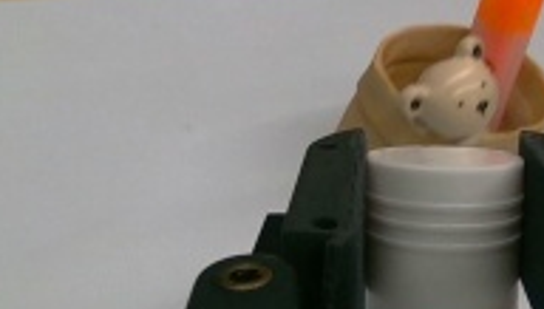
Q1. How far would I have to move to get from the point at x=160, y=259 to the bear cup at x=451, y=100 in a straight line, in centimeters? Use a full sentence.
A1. Measured in 3D, the distance from the point at x=160, y=259 to the bear cup at x=451, y=100 is 13.0 centimeters.

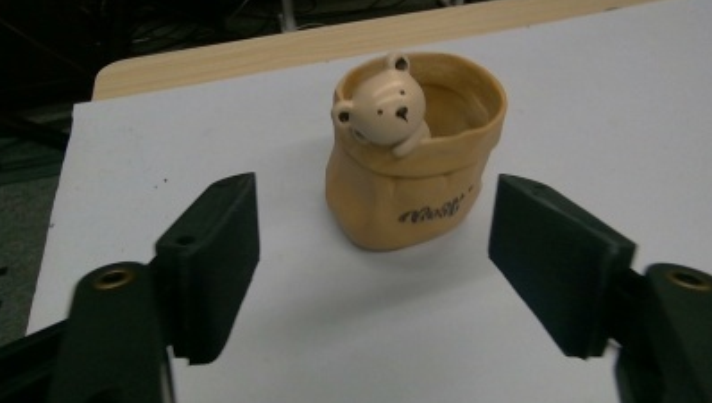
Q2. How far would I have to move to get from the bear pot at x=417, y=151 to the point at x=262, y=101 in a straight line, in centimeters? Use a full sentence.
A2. Measured in 3D, the distance from the bear pot at x=417, y=151 to the point at x=262, y=101 is 16.9 centimeters.

